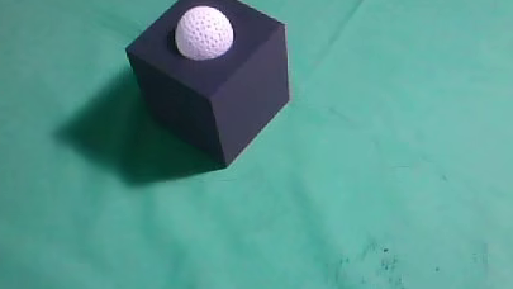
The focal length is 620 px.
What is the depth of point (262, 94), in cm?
45.3
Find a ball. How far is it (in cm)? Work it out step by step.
Location: (205, 32)
Opposite edges: (175, 33), (233, 33)
Apparent size = 233 − 175 = 58 px
Real size ≈ 3.9 cm
Distance from the camera = focal length × real size / apparent size = 620 × 3.9 / 58 = 41.7 cm
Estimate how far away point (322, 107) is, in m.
0.494
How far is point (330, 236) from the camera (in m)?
0.437
